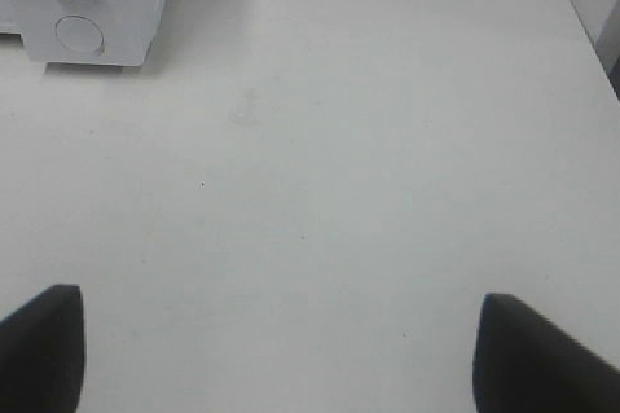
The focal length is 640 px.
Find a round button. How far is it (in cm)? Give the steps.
Pixel: (78, 34)
Opposite edges: (56, 34), (102, 34)
Apparent size = 102 - 56 = 46 px
True size: about 3.6 cm
Distance from the camera = focal length * true size / apparent size = 640 * 3.6 / 46 = 50.1 cm
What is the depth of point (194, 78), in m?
0.534
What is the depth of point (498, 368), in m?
0.107
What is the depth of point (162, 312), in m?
0.389
